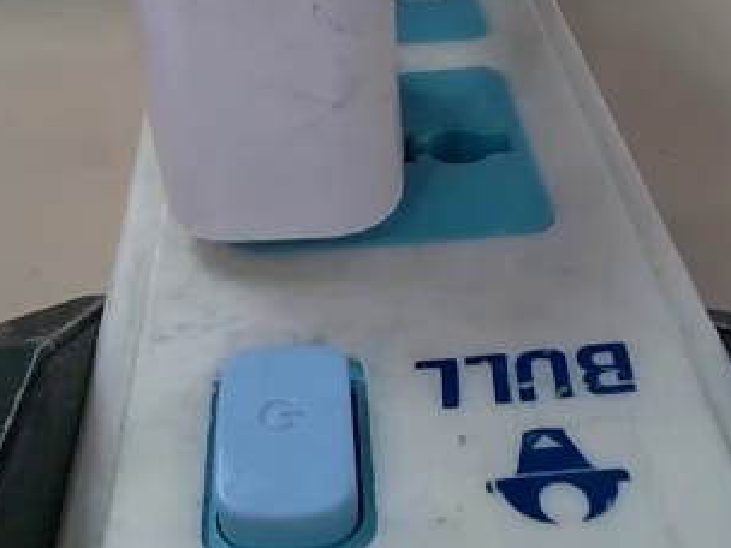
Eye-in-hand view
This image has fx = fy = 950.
Where in the image do you see a pale blue rocker switch, and how far from the camera (in metres)?
<287, 445>, 0.071 m

Quick one: depth of the surface at <22, 467> in metres?
Around 0.069 m.

Tell me how far into the scene the power strip at <409, 390> sits, measured from the camera. (Unit: metres)
Around 0.079 m.

